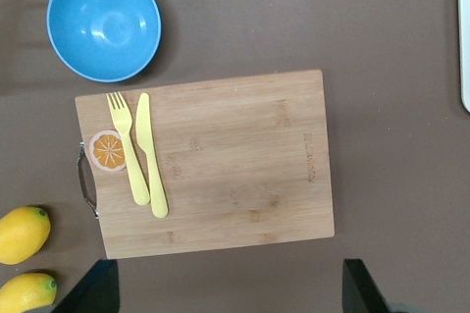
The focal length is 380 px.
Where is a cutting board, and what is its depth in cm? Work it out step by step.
Position in the image: (242, 141)
Endpoints: (93, 177), (327, 153)
Apparent span = sqrt((327 - 93)^2 + (177 - 153)^2) = 235 px
Real span ≈ 32.1 cm
Depth = focal length * real span / apparent span = 380 * 32.1 / 235 = 51.9 cm
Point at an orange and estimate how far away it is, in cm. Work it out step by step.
Position in the image: (107, 156)
Endpoints: (102, 131), (110, 171)
Apparent span = sqrt((110 - 102)^2 + (171 - 131)^2) = 41 px
Real span ≈ 5.6 cm
Depth = focal length * real span / apparent span = 380 * 5.6 / 41 = 51.9 cm
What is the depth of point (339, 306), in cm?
56.9
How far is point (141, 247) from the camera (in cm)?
53.9
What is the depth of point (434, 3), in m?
0.491
